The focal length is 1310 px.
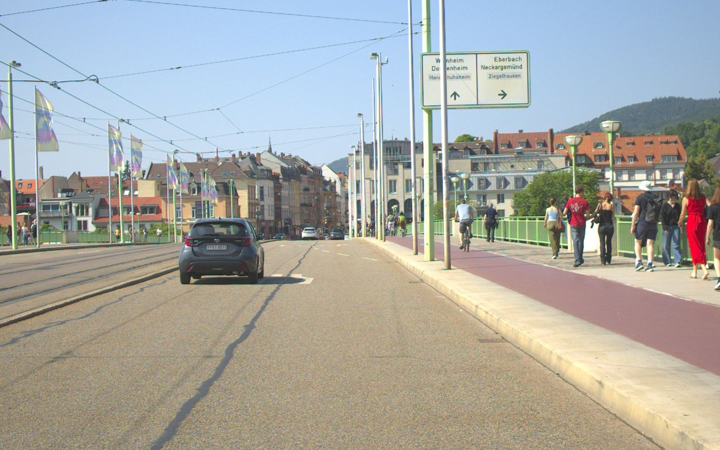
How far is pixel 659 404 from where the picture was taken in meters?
8.88

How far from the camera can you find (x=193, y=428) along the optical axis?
356 inches

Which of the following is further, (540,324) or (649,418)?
(540,324)

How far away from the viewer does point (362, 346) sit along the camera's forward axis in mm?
14379

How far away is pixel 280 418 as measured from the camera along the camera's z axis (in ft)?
30.8

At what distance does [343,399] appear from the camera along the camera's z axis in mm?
10508

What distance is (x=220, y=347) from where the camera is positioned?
14.2m

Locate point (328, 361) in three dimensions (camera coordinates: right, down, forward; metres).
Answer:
(-0.31, 1.34, 12.89)

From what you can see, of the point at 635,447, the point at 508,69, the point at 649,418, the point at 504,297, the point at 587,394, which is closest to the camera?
the point at 635,447

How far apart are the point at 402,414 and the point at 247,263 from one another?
18801 millimetres

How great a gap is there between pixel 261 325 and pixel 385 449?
342 inches

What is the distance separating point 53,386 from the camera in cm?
1117

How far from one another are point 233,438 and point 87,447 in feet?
3.13

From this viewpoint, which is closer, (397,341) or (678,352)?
(678,352)

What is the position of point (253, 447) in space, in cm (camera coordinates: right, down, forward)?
(-68, 141, 834)

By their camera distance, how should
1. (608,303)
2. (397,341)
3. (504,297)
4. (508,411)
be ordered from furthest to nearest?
(504,297)
(608,303)
(397,341)
(508,411)

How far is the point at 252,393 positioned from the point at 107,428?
198 cm

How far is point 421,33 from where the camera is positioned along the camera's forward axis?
42782 mm

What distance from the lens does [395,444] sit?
8.44 metres

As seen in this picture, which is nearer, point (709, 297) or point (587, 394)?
point (587, 394)

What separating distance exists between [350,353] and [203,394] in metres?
3.37

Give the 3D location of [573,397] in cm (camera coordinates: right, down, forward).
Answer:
(170, 136, 1038)

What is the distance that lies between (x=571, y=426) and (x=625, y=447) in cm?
85
